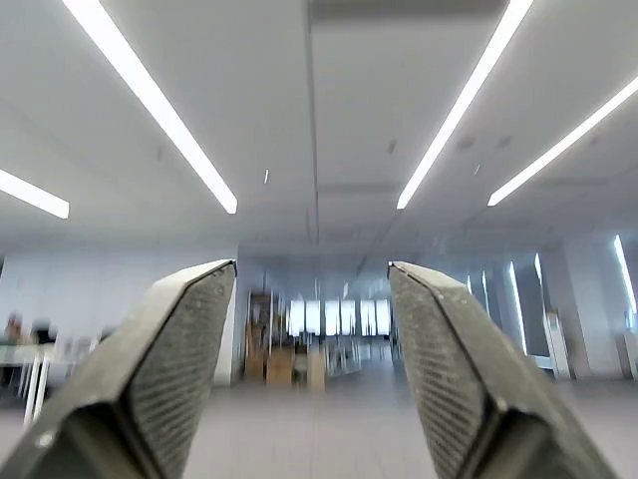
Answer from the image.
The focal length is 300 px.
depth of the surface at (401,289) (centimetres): 8.4
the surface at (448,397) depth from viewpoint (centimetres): 6.6
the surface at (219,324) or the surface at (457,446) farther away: surface at (219,324)
